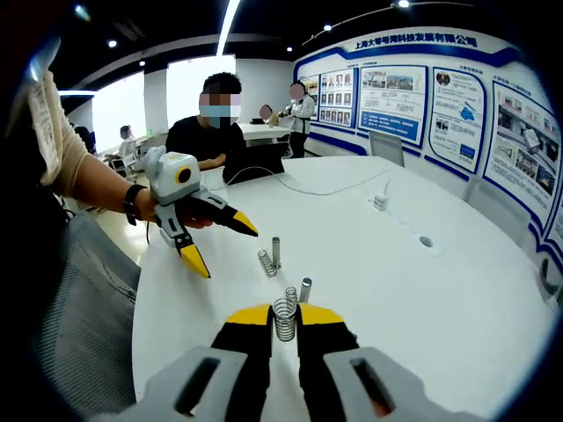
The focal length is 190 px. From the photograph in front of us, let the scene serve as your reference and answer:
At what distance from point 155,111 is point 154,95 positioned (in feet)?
1.342

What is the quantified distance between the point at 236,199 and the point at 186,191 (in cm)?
24.9

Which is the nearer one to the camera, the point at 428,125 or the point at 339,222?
the point at 339,222

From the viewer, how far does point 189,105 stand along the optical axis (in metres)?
3.267

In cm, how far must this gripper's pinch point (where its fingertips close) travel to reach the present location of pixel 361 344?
14.4

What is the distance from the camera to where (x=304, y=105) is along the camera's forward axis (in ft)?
7.086

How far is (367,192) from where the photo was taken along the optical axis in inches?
22.10

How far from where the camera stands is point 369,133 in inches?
50.78

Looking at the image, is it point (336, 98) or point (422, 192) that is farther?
point (336, 98)

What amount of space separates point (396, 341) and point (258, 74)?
502.6cm

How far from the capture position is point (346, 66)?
222.0cm

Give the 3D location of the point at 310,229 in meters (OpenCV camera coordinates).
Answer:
(0.055, 0.025, 0.390)

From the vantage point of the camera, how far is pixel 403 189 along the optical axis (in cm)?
60.6

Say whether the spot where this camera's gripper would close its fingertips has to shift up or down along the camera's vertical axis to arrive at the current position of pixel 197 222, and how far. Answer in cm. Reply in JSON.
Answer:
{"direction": "up", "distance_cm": 5.2}

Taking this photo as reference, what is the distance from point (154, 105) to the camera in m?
2.876

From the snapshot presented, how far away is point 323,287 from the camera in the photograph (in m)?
0.261

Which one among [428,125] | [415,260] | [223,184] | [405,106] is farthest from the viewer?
[405,106]

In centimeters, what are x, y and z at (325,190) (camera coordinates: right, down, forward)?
(12.6, -8.3, 55.7)

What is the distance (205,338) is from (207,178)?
0.587m

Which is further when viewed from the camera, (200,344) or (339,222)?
(339,222)

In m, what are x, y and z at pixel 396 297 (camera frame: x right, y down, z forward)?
(0.175, 0.126, 0.234)

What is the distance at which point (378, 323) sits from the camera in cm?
20.0

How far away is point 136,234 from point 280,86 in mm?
4445

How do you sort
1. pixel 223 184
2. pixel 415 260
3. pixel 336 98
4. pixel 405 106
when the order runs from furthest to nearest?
pixel 336 98, pixel 405 106, pixel 223 184, pixel 415 260

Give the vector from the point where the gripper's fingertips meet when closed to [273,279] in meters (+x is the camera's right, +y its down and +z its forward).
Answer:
(-0.022, 0.034, 0.150)

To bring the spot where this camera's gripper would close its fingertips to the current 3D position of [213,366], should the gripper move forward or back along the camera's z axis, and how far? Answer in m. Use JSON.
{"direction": "back", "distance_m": 0.081}

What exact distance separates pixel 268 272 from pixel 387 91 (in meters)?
2.668
